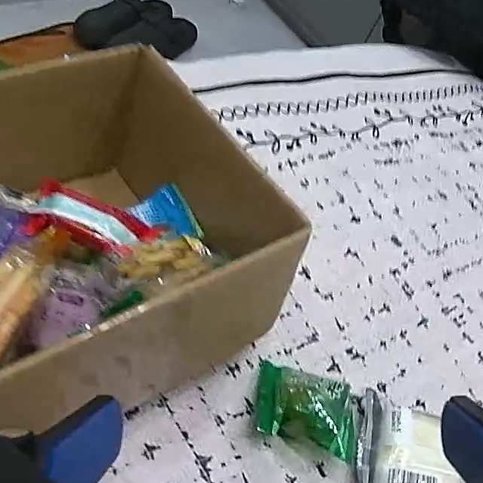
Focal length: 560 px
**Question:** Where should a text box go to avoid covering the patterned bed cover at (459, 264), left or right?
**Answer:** left

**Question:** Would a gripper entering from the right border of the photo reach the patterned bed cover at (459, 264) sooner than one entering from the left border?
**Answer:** yes

